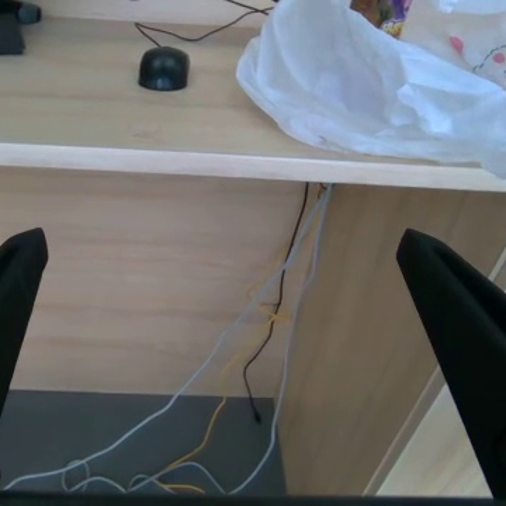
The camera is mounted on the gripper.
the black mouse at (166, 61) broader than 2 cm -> yes
